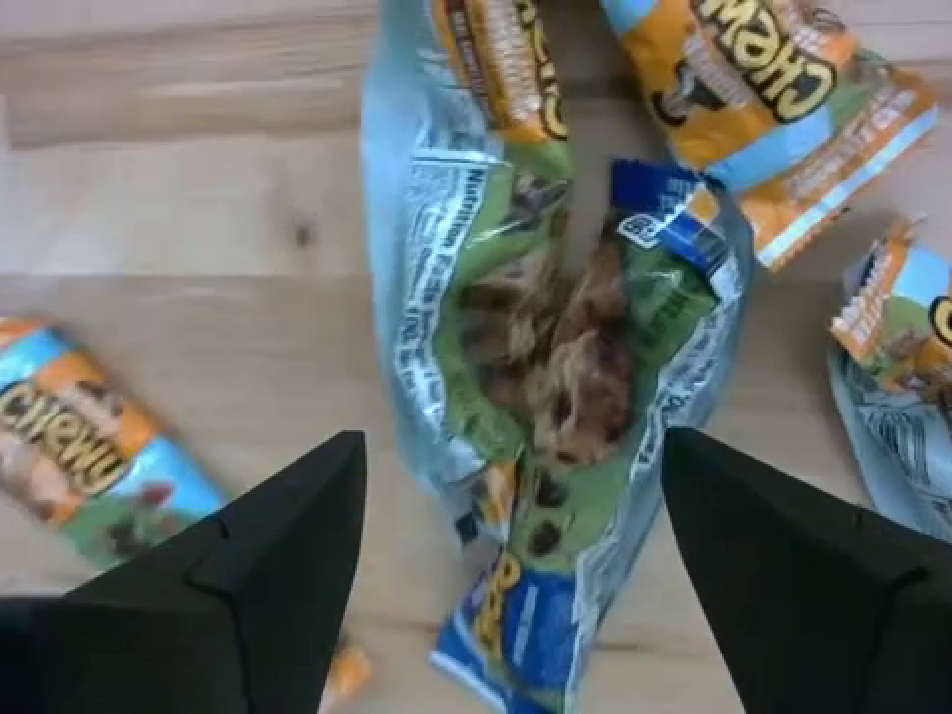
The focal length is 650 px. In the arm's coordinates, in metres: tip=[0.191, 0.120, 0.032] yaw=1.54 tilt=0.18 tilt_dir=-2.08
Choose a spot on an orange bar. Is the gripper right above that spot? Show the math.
Orange bar: at (768, 90)
Going straight down, the gripper lands at: (540, 417)
Offset right in the image ≈ 0.037 m
Offset up in the image ≈ 0.061 m
Image right, in the arm's axes = (cos(yaw), sin(yaw)) = (cos(1.54), sin(1.54)) = (0.031, 1.000)
Image up, in the arm's axes = (-sin(yaw), cos(yaw)) = (-1.000, 0.031)
Move = offset right * image right + offset up * image up = 0.037 * (0.031, 1.000) + 0.061 * (-1.000, 0.031) = (-0.060, 0.039) m
New position = tip + move = (0.191, 0.120) + (-0.060, 0.039) = (0.131, 0.159) m
Length of the move = sqrt((-0.060)^2 + 0.039^2) = 0.072 m
Lined up (within 0.02 m)? 0.072 >= 0.02, so no
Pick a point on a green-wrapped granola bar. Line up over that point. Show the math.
Green-wrapped granola bar: at (536, 338)
Going straight down, the gripper lands at: (540, 417)
Offset right in the image ≈ -0.001 m
Offset up in the image ≈ 0.014 m
Image right, in the arm's axes = (cos(yaw), sin(yaw)) = (cos(1.54), sin(1.54)) = (0.031, 1.000)
Image up, in the arm's axes = (-sin(yaw), cos(yaw)) = (-1.000, 0.031)
Move = offset right * image right + offset up * image up = -0.001 * (0.031, 1.000) + 0.014 * (-1.000, 0.031) = (-0.014, -0.001) m
New position = tip + move = (0.191, 0.120) + (-0.014, -0.001) = (0.177, 0.119) m
Length of the move = sqrt((-0.014)^2 + (-0.001)^2) = 0.014 m
Lined up before moving (within 0.02 m)? 0.014 < 0.02, so yes
